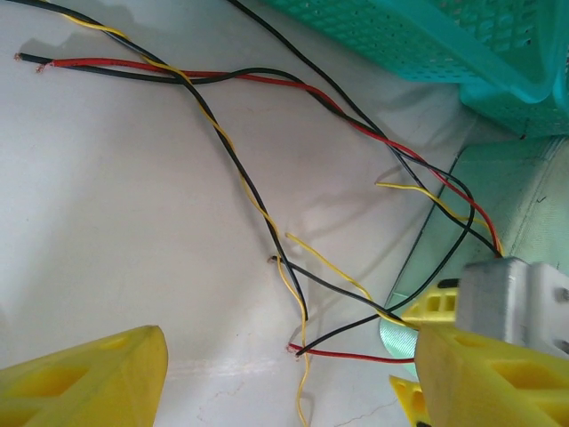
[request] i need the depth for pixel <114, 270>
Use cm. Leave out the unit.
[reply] 19.8
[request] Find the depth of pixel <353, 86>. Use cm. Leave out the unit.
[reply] 28.6
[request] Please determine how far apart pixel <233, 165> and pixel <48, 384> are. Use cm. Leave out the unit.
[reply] 17.6
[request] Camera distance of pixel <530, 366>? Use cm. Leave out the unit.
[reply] 7.1
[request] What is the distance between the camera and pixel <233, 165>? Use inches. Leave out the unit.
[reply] 9.2
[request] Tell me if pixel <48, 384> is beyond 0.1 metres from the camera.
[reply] No
